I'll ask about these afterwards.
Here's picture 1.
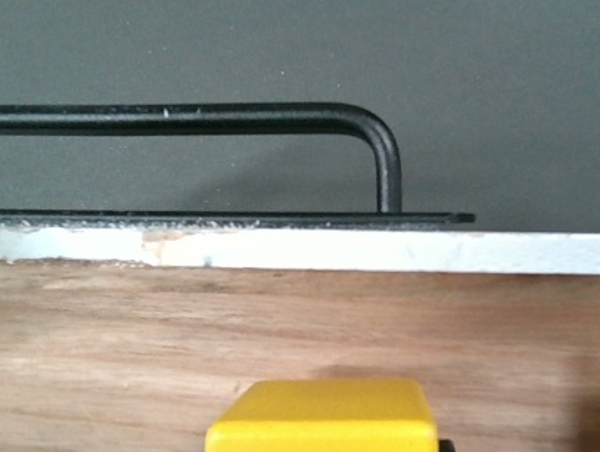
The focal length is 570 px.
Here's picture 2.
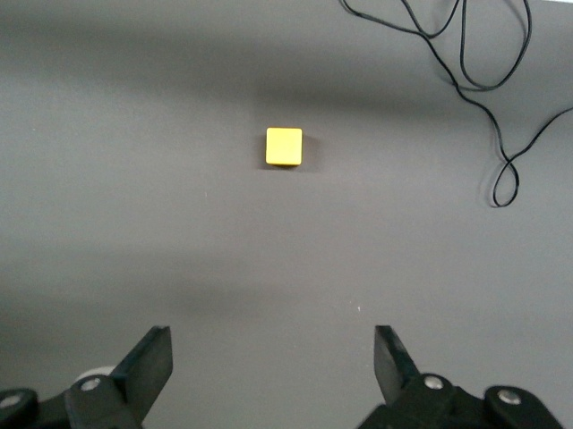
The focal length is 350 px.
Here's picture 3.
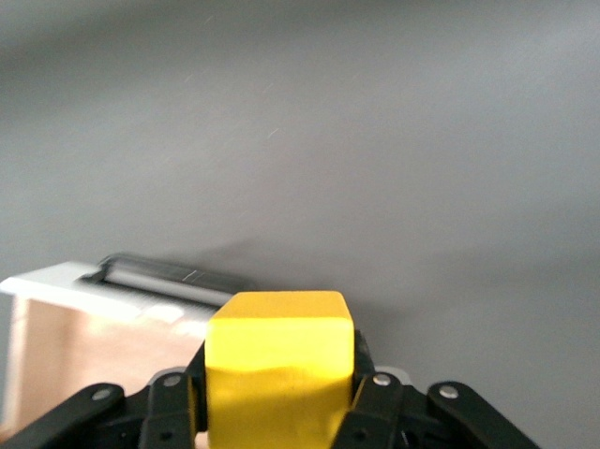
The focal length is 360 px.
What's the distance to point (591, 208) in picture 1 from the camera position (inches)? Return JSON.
{"answer_in": 11.0}
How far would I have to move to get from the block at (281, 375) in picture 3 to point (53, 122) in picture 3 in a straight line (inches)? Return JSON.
{"answer_in": 21.3}
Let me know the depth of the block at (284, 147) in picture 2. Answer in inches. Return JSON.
{"answer_in": 19.6}
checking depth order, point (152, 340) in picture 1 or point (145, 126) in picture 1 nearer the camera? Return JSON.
{"answer": "point (145, 126) in picture 1"}
